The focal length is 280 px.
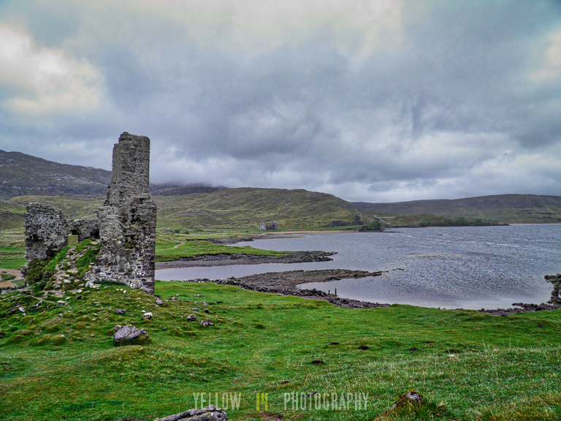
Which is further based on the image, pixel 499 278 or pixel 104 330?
pixel 499 278

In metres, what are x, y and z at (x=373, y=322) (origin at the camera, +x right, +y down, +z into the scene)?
(10.60, 12.76, 32.06)

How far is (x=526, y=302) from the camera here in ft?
176

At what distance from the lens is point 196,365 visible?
14977mm

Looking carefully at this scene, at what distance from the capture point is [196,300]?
37000mm

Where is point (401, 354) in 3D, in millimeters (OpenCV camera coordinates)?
(8053, 9611, 18766)

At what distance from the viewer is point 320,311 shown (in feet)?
127

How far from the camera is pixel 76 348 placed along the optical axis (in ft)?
50.3

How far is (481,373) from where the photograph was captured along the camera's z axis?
37.4 feet

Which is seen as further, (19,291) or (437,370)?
(19,291)

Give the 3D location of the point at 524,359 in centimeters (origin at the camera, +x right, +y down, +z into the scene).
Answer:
(1090, 667, 1257)

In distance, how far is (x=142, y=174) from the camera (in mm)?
28938

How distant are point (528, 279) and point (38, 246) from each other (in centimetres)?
9910

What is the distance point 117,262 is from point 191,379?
16572 millimetres

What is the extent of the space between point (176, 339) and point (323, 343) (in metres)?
11.1

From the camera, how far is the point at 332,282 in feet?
239

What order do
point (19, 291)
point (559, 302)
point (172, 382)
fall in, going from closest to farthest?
point (172, 382)
point (19, 291)
point (559, 302)

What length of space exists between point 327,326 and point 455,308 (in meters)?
32.0

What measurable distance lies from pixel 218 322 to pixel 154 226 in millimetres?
11313

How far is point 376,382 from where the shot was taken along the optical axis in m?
11.7

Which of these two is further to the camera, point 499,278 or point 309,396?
point 499,278

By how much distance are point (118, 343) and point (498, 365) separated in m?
19.0

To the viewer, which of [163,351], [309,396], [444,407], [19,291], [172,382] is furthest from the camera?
[19,291]
